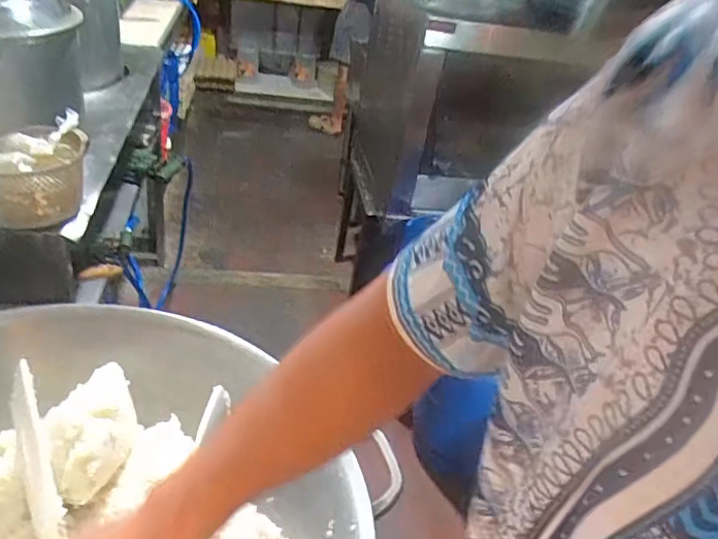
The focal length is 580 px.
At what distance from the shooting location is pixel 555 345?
28.4 centimetres

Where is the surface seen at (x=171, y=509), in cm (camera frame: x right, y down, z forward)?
(-12.5, 15.9, 38.2)

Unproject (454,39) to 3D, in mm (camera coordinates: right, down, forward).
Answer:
(213, -517, 1332)

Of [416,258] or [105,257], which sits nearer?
[416,258]

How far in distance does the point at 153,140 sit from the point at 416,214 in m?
0.861

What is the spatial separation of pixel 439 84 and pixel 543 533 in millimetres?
1286

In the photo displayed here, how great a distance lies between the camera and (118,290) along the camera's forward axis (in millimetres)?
1765

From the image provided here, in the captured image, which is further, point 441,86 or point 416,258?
point 441,86

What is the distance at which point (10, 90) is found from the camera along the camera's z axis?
3.106 feet

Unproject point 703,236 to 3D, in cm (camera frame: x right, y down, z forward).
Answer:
(12.8, -1.2, 22.6)

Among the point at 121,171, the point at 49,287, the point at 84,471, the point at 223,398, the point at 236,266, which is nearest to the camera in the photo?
the point at 84,471

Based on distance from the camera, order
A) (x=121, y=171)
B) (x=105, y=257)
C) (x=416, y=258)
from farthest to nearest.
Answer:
(x=121, y=171) → (x=105, y=257) → (x=416, y=258)

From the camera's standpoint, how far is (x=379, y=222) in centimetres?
186.1

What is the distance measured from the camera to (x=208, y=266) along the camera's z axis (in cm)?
218.6

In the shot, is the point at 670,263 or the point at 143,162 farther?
the point at 143,162

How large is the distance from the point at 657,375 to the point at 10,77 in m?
1.051

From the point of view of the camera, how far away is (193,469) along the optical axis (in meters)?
0.391

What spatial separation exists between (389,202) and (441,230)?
1.439 meters

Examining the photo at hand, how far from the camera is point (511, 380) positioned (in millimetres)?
309

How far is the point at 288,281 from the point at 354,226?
0.553 metres

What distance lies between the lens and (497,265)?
0.325 meters

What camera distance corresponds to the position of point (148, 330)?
0.756m

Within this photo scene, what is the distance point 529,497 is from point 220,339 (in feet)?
1.831
